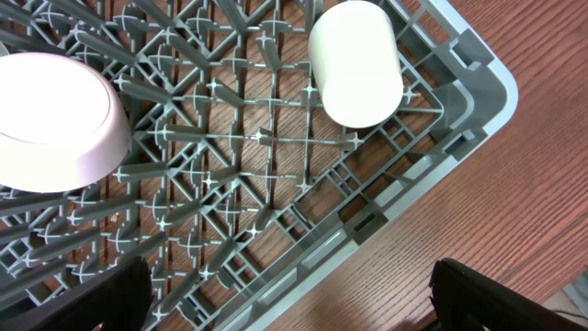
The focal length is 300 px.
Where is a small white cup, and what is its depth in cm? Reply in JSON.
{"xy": [64, 122], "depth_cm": 23.0}
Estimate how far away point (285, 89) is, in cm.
32.0
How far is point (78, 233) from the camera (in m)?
0.296
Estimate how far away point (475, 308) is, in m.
0.074
